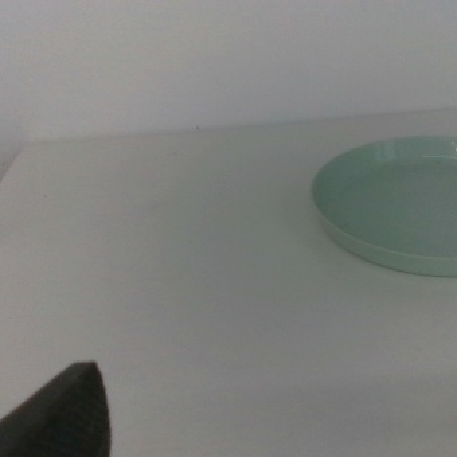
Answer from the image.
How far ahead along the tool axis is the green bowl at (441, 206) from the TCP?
341 mm ahead.
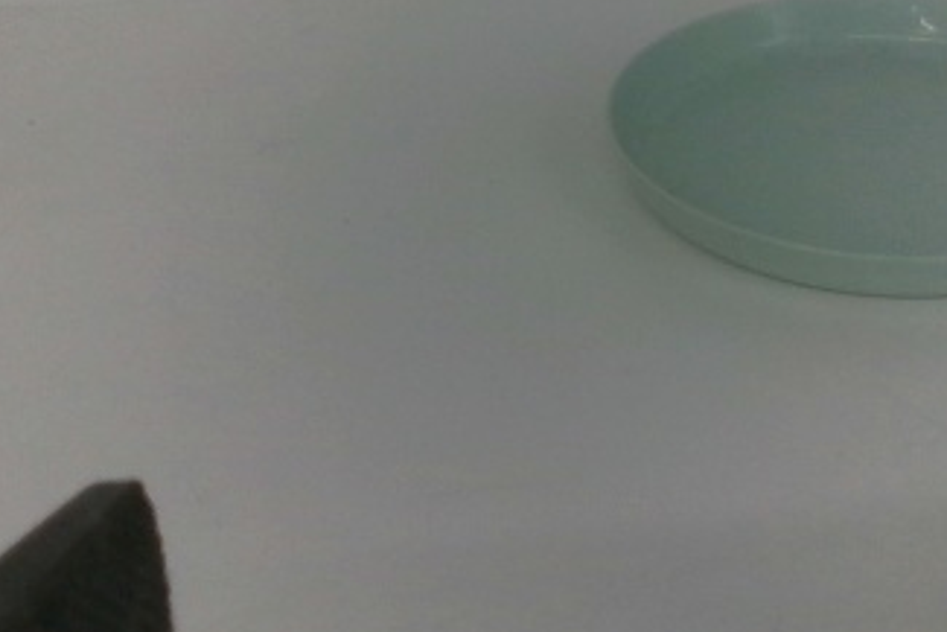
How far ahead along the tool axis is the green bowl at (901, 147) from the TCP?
340 mm ahead.
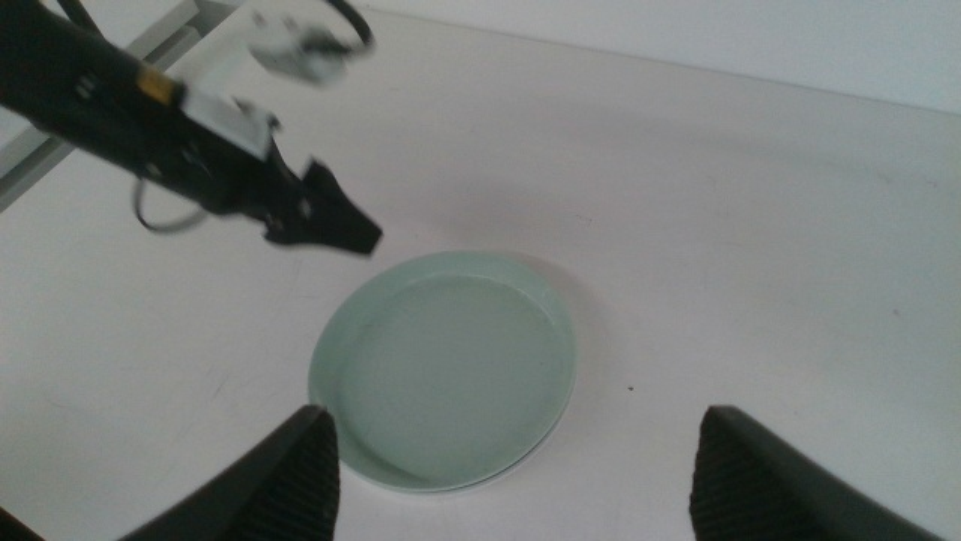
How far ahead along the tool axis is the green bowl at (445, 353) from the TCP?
334 mm ahead.
